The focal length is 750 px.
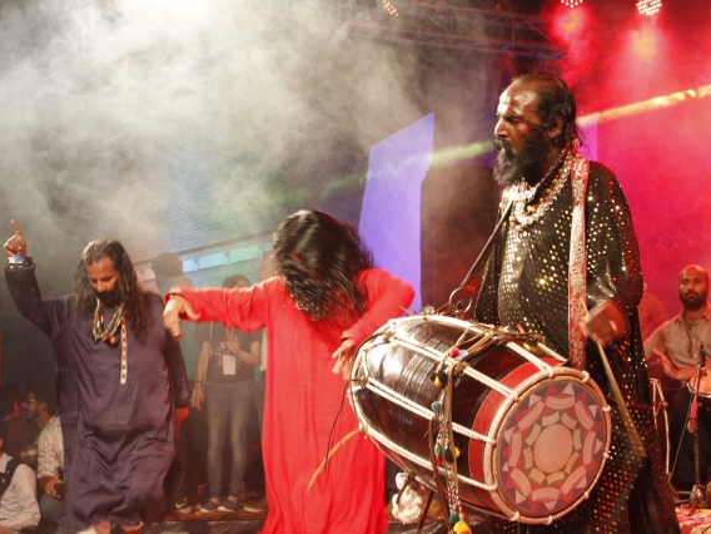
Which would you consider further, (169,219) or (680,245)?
(680,245)

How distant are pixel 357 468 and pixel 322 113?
18.1 feet

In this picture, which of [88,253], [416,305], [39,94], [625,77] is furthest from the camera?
[625,77]

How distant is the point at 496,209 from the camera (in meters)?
7.66

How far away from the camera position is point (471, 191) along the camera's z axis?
25.0 feet

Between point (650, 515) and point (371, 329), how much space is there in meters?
1.42

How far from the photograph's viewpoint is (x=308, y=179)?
843 centimetres

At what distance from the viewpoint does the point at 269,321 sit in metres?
3.83

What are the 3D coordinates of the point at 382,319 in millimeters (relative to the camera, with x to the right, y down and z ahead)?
(125, 241, 3498)

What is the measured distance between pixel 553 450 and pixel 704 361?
4.22 meters

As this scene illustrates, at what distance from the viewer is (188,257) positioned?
8132 mm

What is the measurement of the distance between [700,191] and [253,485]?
23.5 feet

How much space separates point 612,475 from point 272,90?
6365mm

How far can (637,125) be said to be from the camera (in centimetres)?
1067

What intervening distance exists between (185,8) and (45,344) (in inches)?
137

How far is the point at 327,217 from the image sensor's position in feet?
13.0

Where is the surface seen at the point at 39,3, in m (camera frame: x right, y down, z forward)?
(-2.65, -2.21, 6.24)

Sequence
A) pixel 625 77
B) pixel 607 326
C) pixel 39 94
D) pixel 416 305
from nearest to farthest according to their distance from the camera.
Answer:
pixel 607 326
pixel 39 94
pixel 416 305
pixel 625 77

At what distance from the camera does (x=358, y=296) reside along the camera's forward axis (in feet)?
12.5

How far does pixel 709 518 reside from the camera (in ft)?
16.7

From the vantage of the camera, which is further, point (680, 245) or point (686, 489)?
point (680, 245)

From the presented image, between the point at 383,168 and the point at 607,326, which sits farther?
the point at 383,168

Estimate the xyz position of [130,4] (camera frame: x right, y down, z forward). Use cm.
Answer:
(-194, -226, 646)
